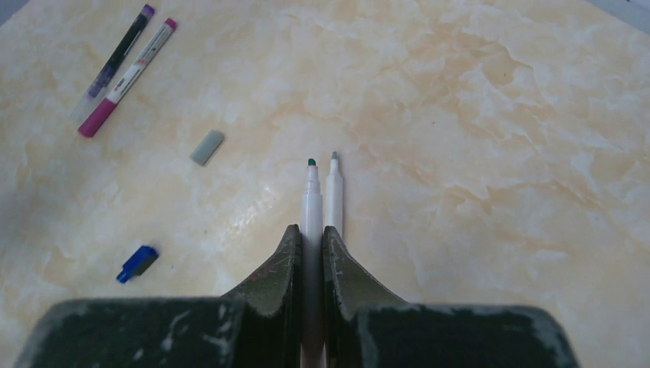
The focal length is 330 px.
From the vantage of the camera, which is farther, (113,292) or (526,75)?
(113,292)

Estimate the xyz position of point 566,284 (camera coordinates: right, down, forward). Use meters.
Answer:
(0.147, 0.060, 0.200)

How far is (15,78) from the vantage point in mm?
368

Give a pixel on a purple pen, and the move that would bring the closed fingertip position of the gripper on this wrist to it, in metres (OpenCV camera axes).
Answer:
[119,54], offset (-0.204, -0.153, 0.182)

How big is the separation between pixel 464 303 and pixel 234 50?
0.282m

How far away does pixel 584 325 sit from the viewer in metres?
0.193

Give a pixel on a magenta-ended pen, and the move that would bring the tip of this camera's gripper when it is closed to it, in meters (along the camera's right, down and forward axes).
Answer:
(126, 77), offset (-0.188, -0.125, 0.168)

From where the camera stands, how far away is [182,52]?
322 millimetres

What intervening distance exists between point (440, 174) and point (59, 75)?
1.322ft

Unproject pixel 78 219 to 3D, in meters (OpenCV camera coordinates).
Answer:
(-0.223, 0.030, 0.297)

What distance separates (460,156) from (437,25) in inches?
4.48

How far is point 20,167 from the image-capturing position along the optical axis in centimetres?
33.0

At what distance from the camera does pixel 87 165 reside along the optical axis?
1.021 feet

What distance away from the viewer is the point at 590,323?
0.632 ft

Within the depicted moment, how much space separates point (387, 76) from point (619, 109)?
159 millimetres

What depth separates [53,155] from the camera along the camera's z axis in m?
0.325

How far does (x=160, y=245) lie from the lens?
0.888 feet

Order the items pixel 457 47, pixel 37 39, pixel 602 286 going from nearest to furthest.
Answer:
pixel 602 286 → pixel 457 47 → pixel 37 39

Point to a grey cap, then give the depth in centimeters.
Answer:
(207, 146), 27.7 centimeters

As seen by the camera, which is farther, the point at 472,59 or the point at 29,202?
the point at 29,202

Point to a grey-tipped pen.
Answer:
[333, 192]

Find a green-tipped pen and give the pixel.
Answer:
(310, 195)
